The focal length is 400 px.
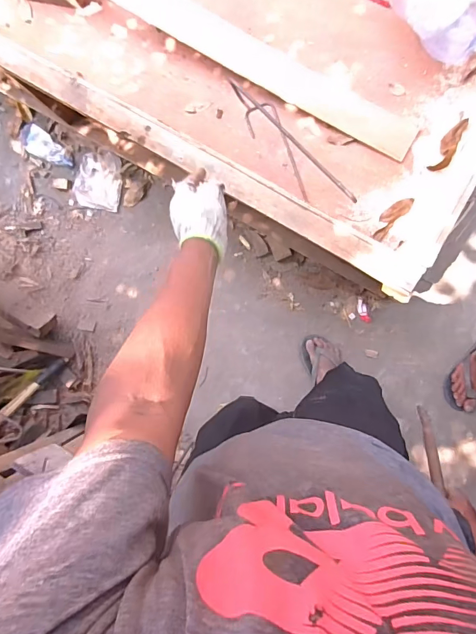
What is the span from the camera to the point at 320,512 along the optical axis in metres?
0.32

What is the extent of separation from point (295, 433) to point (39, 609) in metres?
0.36

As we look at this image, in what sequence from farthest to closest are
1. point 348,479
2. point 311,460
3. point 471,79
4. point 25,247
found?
1. point 25,247
2. point 471,79
3. point 311,460
4. point 348,479

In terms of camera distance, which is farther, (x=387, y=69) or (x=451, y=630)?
(x=387, y=69)

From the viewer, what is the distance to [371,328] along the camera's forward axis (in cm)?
128.6

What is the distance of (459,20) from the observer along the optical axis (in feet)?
3.30

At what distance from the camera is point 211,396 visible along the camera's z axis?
4.496 feet

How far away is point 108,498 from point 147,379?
129mm

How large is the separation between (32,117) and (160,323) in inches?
57.67

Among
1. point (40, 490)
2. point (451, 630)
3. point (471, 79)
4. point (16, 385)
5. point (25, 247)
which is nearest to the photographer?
point (451, 630)

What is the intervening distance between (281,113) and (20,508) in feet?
4.16

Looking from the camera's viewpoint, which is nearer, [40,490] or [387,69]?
[40,490]

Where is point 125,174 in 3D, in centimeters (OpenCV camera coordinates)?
(-39.8, -51.4, 142.7)

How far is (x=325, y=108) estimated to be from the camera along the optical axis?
120.5 centimetres

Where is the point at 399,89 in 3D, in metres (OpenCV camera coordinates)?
(0.502, -0.710, 1.156)

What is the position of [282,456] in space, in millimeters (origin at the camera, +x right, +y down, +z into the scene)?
(49, 149, 446)

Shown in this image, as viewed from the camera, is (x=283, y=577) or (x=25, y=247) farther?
(x=25, y=247)

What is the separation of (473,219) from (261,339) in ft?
2.56

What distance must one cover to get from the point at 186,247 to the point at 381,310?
94.2cm

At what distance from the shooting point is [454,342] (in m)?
1.22

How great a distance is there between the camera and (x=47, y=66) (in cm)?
95.6

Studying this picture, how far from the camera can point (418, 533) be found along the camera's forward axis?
11.56 inches

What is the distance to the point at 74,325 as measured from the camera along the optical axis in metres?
1.42
